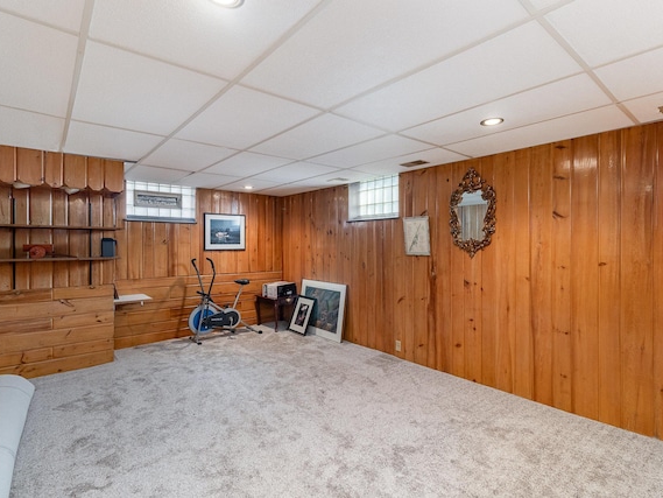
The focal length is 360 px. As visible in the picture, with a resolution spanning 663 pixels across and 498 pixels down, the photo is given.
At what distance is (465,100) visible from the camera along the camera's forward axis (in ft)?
7.29

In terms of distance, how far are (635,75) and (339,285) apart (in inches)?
162

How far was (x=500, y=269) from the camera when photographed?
3.49m

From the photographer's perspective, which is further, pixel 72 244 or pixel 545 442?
pixel 72 244

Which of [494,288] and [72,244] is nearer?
[494,288]

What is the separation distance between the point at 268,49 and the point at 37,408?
352 cm

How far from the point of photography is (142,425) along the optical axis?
2.84m

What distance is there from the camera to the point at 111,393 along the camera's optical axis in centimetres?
342

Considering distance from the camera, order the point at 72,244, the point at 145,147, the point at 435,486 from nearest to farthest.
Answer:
1. the point at 435,486
2. the point at 145,147
3. the point at 72,244

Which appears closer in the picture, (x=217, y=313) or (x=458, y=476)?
(x=458, y=476)

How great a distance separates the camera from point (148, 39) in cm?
160

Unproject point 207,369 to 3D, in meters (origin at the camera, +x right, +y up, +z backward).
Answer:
(-1.41, -1.37, -4.08)

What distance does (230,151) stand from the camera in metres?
3.44

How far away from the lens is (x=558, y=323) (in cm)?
308

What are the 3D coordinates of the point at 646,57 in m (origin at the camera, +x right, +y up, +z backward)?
(1.51, 0.91, -1.68)

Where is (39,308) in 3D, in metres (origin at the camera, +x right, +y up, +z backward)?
(-3.11, -0.63, -3.83)

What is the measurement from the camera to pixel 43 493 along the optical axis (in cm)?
206

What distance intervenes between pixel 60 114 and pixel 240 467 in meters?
2.72

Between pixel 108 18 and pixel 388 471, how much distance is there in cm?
277

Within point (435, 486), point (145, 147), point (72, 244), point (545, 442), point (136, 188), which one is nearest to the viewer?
point (435, 486)

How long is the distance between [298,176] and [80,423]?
3.33m

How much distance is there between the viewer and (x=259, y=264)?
641cm

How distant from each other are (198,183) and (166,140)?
214 centimetres
